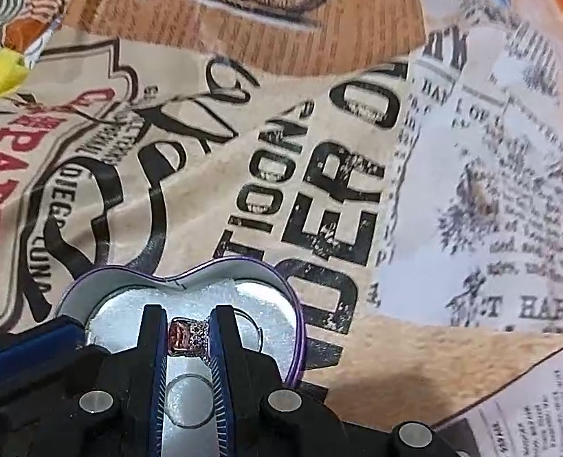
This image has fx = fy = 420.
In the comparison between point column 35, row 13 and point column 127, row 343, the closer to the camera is point column 127, row 343.
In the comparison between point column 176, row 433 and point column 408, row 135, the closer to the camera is point column 176, row 433.
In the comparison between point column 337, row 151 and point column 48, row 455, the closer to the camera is point column 48, row 455.
